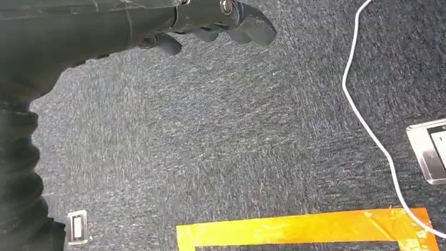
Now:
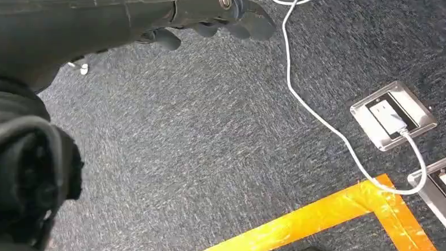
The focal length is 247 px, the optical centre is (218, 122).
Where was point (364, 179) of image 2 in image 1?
[398, 206]
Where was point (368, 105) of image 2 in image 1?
[430, 130]
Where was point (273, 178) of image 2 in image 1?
[296, 176]
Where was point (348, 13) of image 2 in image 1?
[444, 17]
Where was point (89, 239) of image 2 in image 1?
[95, 178]
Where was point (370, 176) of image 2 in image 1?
[407, 206]
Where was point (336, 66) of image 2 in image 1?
[406, 76]
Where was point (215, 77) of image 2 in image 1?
[261, 52]
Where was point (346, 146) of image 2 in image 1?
[389, 166]
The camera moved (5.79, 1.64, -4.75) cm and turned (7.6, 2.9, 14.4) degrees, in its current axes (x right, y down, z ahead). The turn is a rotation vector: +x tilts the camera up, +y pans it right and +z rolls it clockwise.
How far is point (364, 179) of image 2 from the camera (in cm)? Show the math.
Match in image 1: (398, 206)
Lens distortion: small
With the camera's turn undone = (398, 206) rotated by (-7.6, -2.9, -14.4) degrees = (406, 193)
Shift in x = 406 - 364 = 42 px
Pixels from centre = 406 - 218 = 188 px
Depth = (focal length * move right - pixels from centre * move ahead) / shift = (247 * 5.79 - 188 * (-4.75)) / 42 = (1430.13 - (-893)) / 42 = 2323.13 / 42 = 55.3 cm
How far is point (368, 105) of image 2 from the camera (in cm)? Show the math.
Match in image 1: (430, 130)
Lens distortion: small
With the camera's turn undone = (430, 130) rotated by (-7.6, -2.9, -14.4) degrees = (409, 112)
Shift in x = 409 - 368 = 41 px
Pixels from centre = 409 - 218 = 191 px
Depth = (focal length * move right - pixels from centre * move ahead) / shift = (247 * 5.79 - 191 * (-4.75)) / 41 = (1430.13 - (-907.25)) / 41 = 2337.38 / 41 = 57.0 cm
